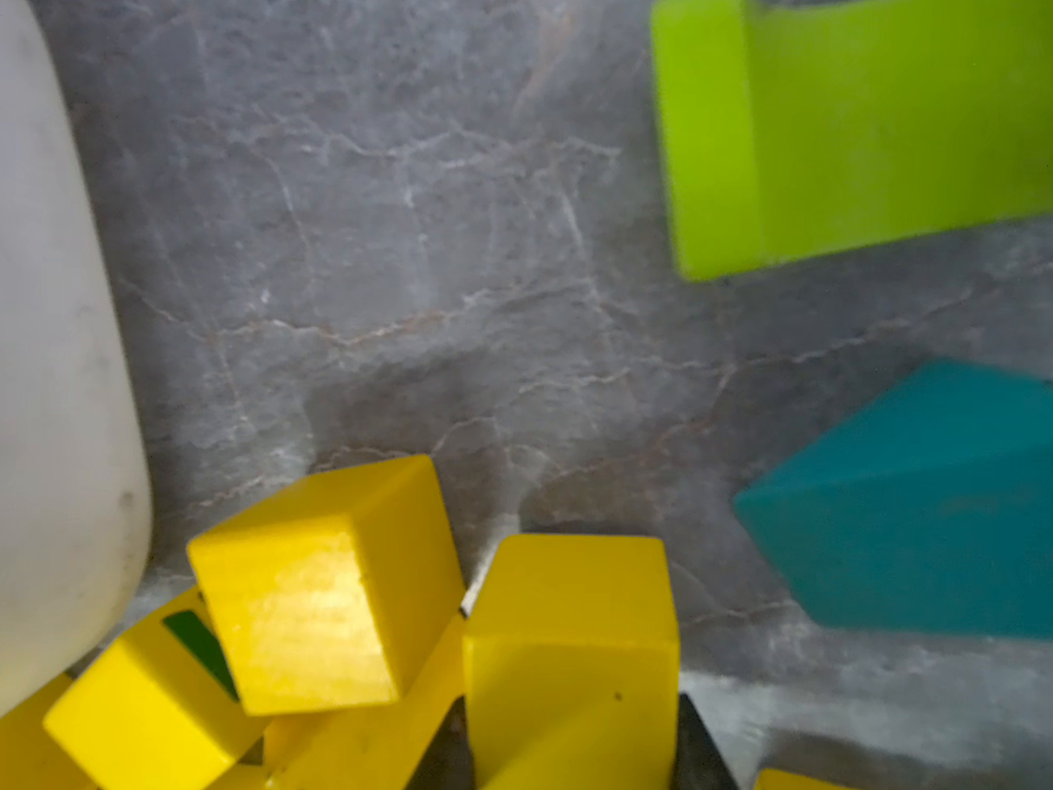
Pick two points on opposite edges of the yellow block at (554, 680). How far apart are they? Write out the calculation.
Real span: about 2.9 cm
Opposite edges: (466, 676), (676, 687)
Span in pixels = sqrt((676 - 466)^2 + (687 - 676)^2) = 210 px
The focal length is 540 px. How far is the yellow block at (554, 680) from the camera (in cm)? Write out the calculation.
Depth = focal length * real span / span in pixels = 540 * 2.9 / 210 = 7.5 cm
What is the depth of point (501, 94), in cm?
8.9
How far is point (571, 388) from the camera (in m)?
0.10
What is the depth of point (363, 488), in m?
0.09
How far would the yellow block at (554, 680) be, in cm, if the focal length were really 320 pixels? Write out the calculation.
Depth = focal length * real span / span in pixels = 320 * 2.9 / 210 = 4.4 cm
